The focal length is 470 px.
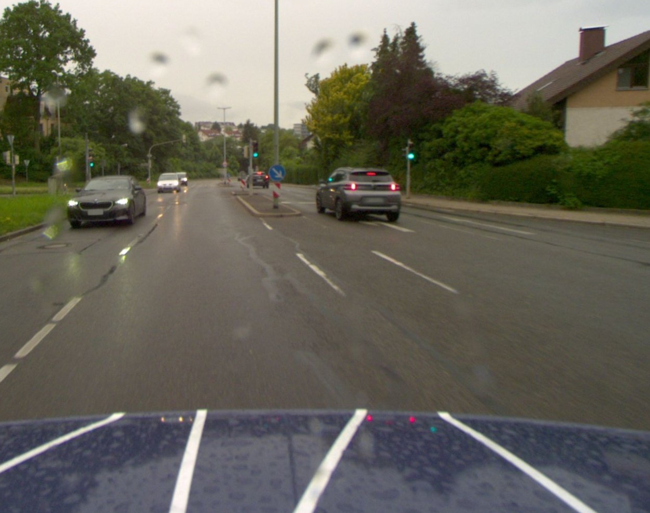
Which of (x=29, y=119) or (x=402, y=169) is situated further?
(x=29, y=119)

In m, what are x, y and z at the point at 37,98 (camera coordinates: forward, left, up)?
(51.46, 36.68, 19.66)

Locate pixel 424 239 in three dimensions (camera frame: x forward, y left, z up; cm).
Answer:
(1185, -207, 46)

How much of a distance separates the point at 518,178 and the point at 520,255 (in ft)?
38.0

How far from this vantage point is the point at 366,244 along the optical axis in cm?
1077

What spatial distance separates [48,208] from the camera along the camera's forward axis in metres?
14.1

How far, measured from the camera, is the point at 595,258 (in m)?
10.8

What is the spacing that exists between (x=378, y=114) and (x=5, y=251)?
27884 millimetres

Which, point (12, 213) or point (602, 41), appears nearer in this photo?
point (12, 213)

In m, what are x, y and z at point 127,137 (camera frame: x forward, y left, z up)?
(62.46, 28.55, 16.75)

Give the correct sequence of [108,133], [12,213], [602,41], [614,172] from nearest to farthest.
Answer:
[12,213], [614,172], [602,41], [108,133]

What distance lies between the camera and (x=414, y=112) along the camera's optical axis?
27.4m

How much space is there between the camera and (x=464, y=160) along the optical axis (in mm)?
23742

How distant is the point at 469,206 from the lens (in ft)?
73.9

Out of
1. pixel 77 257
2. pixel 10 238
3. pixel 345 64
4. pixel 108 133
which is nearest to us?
pixel 77 257

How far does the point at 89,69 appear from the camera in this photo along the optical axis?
56.6 metres

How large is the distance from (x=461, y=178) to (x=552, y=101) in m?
9.40

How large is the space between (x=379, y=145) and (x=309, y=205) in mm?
15788

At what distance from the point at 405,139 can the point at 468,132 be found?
6.45 metres

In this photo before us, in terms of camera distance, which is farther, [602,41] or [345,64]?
[345,64]

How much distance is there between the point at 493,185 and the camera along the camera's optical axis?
2193 centimetres

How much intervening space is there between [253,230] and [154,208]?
9.20 metres

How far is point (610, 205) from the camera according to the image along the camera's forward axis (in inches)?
730
